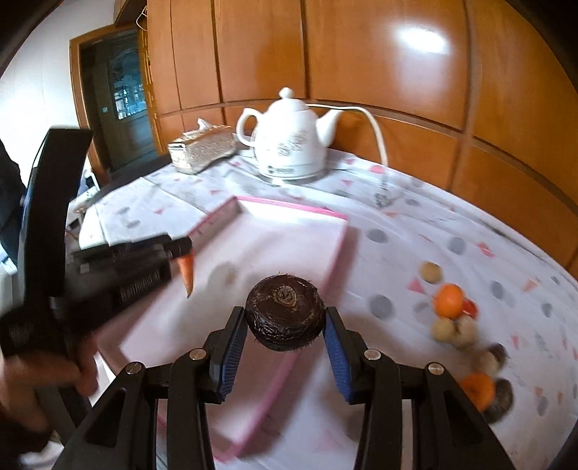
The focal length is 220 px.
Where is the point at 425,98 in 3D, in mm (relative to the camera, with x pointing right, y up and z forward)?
(277, 298, 287)

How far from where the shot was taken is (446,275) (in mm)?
237

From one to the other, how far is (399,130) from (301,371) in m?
0.47

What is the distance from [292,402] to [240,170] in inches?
19.39

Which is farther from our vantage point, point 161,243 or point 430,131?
point 430,131

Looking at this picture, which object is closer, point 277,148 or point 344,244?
point 344,244

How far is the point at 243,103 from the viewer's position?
608 mm

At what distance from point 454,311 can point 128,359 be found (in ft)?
1.13

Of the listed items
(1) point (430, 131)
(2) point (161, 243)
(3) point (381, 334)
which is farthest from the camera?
(1) point (430, 131)

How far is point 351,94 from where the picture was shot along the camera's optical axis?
0.39 metres

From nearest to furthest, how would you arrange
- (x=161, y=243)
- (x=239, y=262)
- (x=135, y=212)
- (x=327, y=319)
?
1. (x=327, y=319)
2. (x=161, y=243)
3. (x=239, y=262)
4. (x=135, y=212)

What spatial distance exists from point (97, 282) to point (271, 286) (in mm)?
90

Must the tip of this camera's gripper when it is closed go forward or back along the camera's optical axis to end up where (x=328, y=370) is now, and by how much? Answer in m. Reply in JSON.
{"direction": "forward", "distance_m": 0.040}

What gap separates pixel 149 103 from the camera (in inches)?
71.18

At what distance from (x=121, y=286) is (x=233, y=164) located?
1.760 ft

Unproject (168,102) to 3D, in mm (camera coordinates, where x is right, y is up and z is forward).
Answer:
(-633, 822, 900)

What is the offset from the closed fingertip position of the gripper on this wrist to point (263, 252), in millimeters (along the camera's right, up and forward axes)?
(-27, 36, 154)

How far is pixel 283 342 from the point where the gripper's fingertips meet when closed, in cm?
3.1

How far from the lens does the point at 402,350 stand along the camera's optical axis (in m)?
0.17

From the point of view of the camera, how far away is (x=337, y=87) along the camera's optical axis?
398 millimetres

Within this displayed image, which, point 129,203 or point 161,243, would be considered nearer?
point 161,243

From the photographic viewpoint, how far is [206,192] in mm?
446

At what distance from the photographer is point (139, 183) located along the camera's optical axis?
566mm

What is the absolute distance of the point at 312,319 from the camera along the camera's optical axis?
104 millimetres

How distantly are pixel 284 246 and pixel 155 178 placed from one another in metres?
0.54

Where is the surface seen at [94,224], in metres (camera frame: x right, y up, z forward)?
(-0.472, 0.069, 0.405)

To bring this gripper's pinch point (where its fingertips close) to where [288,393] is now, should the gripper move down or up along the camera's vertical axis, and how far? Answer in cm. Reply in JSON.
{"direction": "down", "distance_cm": 7.9}
